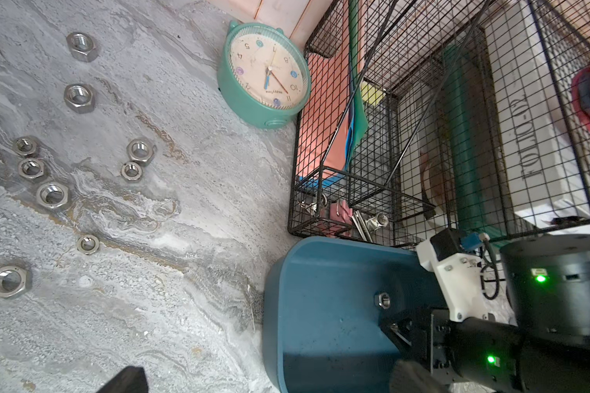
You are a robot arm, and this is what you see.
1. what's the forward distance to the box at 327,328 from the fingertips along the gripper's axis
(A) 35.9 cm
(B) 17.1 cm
(B)
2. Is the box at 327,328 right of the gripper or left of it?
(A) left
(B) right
(B)
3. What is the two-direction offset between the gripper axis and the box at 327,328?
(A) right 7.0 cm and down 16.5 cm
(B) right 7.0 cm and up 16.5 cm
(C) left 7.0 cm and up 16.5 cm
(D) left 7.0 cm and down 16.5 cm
(A)
